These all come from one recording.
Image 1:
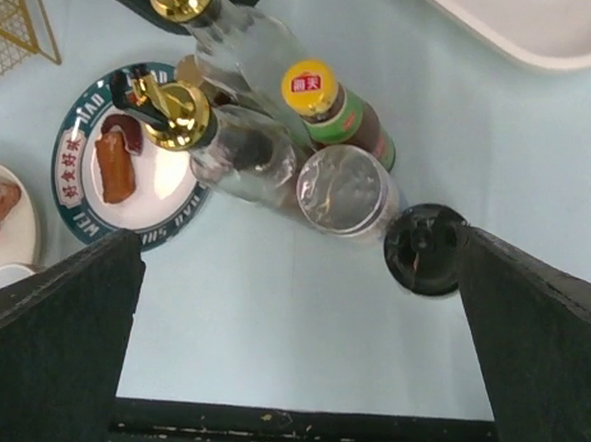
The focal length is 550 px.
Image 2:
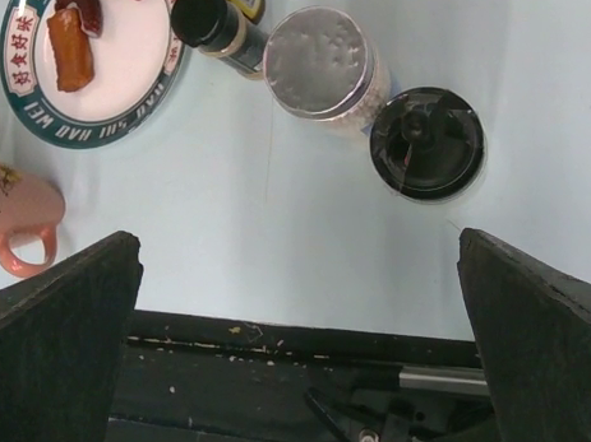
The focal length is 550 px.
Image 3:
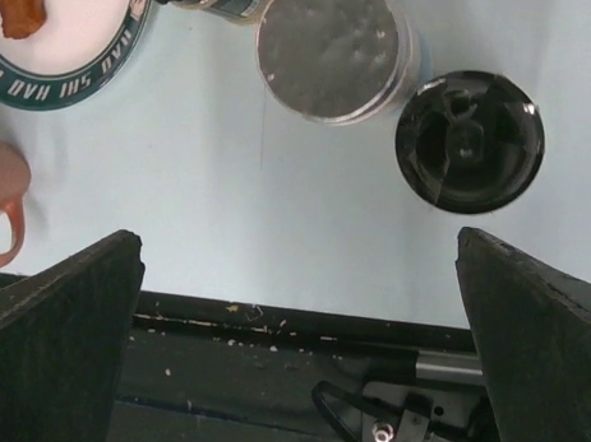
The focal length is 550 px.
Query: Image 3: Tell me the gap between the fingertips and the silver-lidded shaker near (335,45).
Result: 85 millimetres
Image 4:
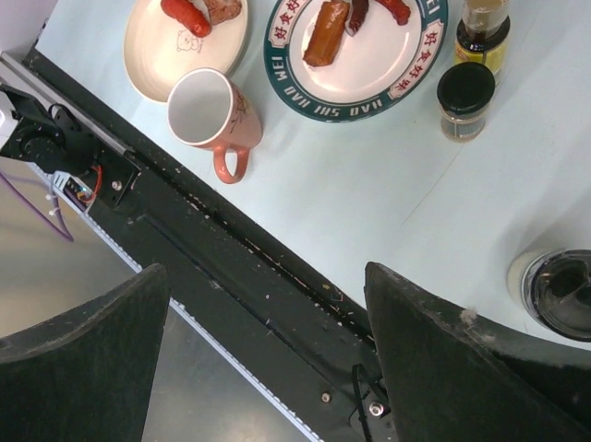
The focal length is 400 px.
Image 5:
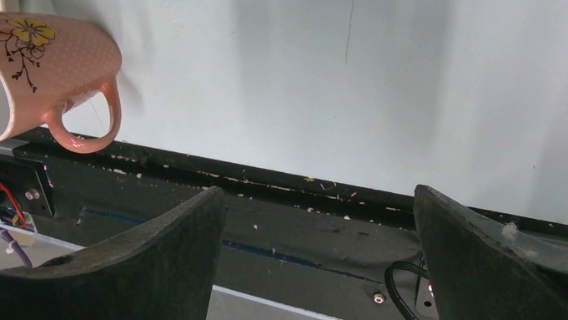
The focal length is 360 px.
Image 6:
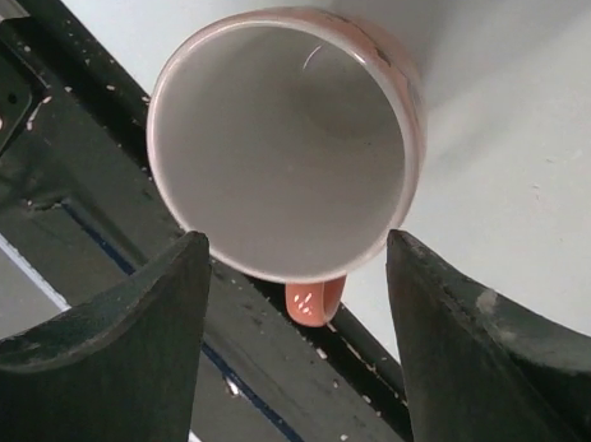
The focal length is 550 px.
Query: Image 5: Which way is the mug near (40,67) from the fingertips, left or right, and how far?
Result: Left 182 millimetres
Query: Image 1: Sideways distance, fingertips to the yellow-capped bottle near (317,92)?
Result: Right 11 millimetres
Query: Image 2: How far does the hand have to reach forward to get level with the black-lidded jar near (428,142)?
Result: 116 millimetres
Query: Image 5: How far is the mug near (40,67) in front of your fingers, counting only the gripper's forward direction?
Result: 107 millimetres
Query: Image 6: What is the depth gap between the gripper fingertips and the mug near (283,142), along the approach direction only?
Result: 75 millimetres
